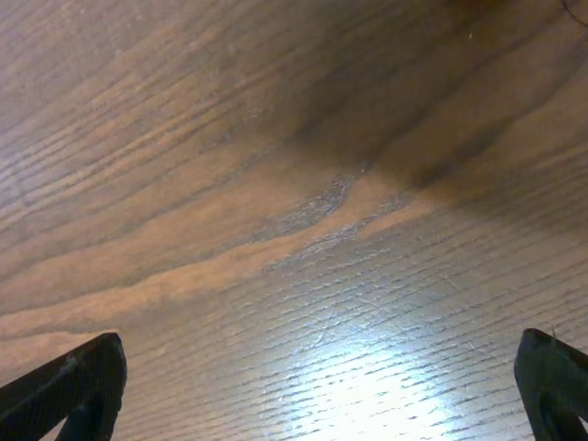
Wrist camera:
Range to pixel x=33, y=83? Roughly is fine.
23 cm, roughly.
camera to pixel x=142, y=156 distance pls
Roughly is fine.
Roughly 21 cm from the viewpoint.
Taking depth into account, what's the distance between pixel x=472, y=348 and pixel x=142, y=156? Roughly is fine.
Around 18 cm.
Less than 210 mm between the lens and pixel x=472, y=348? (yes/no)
yes
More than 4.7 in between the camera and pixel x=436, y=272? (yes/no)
yes
